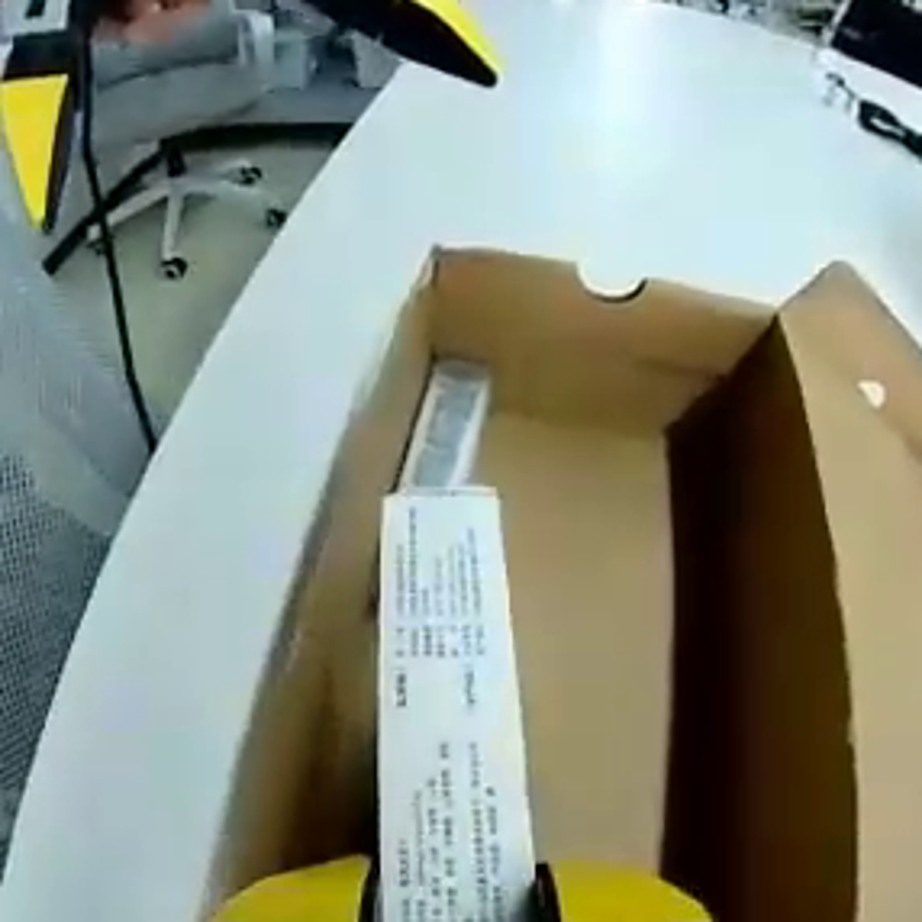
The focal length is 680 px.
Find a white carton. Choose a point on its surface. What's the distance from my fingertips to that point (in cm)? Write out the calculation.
Where the fingertips would meet: at (518, 843), depth ≈ 12.8 cm
White carton: at (452, 772), depth ≈ 12.3 cm
Ahead = object depth - fingertip depth = 12.3 - 12.8 = -0.5 cm
Right of the fingertips ≈ -1.3 cm
Down from the fingertips ≈ -1.7 cm
Straight-line distance = √(ahead² + right² + down²) = √((-0.5)² + (-1.3)² + (-1.7)²) = 2.2 cm
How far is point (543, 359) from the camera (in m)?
0.303
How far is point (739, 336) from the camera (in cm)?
27.1
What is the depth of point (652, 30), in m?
0.869
